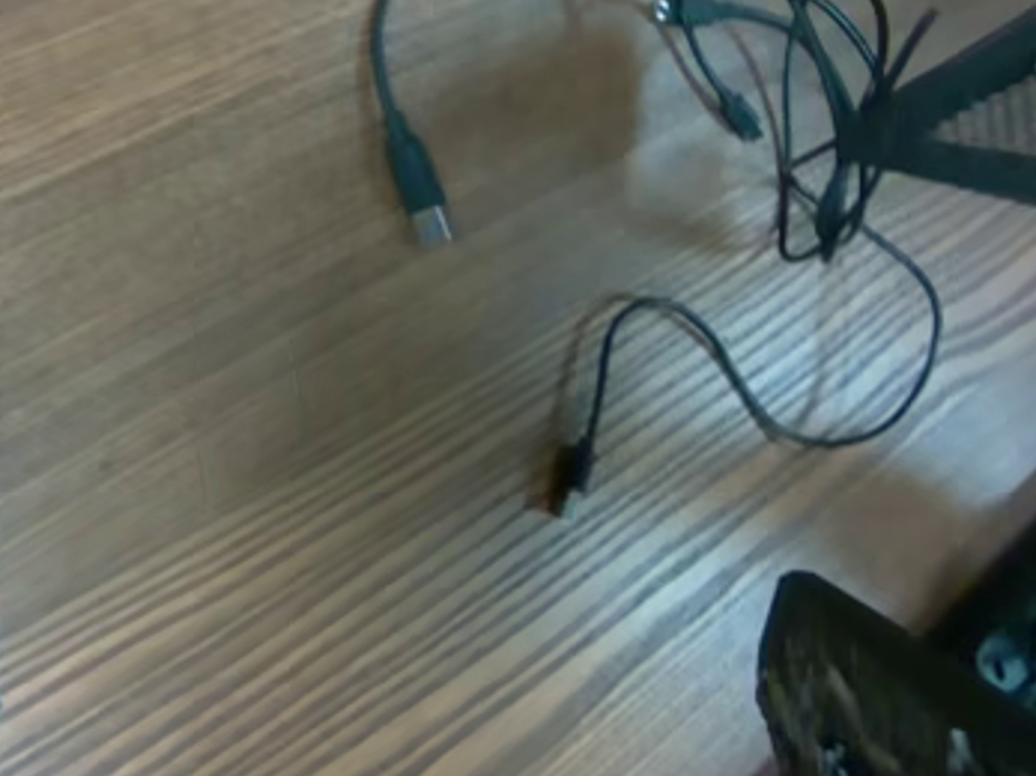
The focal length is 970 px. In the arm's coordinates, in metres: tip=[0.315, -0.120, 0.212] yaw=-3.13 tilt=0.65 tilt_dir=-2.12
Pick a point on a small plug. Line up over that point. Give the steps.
Small plug: at (416, 174)
Going straight down, the gripper lands at: (112, 429)
Error right in the picture ≈ 0.102 m
Error up in the picture ≈ 0.088 m
Picture right, in the arm's axes = (cos(yaw), sin(yaw)) = (cos(-3.13), sin(-3.13)) = (-1.000, -0.012)
Picture up, in the arm's axes = (-sin(yaw), cos(yaw)) = (0.012, -1.000)
Move = error right × picture right + error up × picture up = 0.102 × (-1.000, -0.012) + 0.088 × (0.012, -1.000) = (-0.101, -0.089) m
New position = tip + move = (0.315, -0.120) + (-0.101, -0.089) = (0.214, -0.209) m
Distance to move = √((-0.101)² + (-0.089)²) = 0.135 m
Already lined up (within 0.02 m)? 0.135 ≥ 0.02, so no
